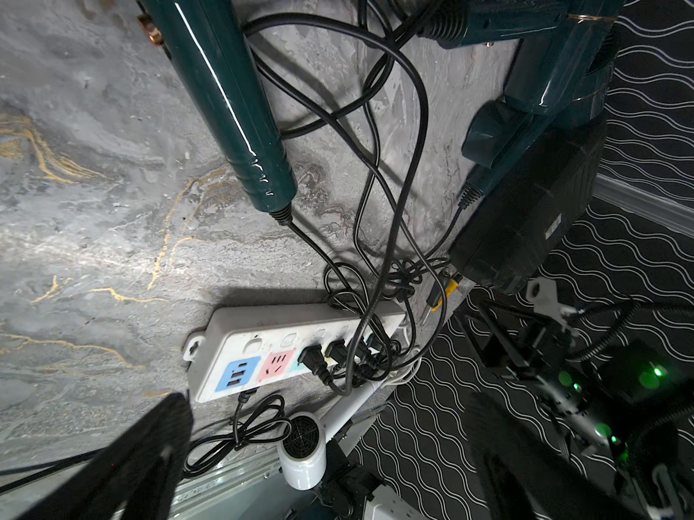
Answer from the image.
1. First claim: the dark teal blow dryer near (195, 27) is nearer the camera than the white power strip. Second claim: the white power strip is nearer the camera than the dark teal blow dryer. Which is false, the second claim or the first claim?
the second claim
2. A person facing the same way as the camera: which side of the dark teal blow dryer is the black plug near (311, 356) on for them, right or left?
right
3. Sweeping your eyes right to left across the picture, which one do you see second, the black plug or the dark teal blow dryer?
the dark teal blow dryer
4. Would the white power strip need a longer hook than the dark teal blow dryer to pull it in to the camera?
yes
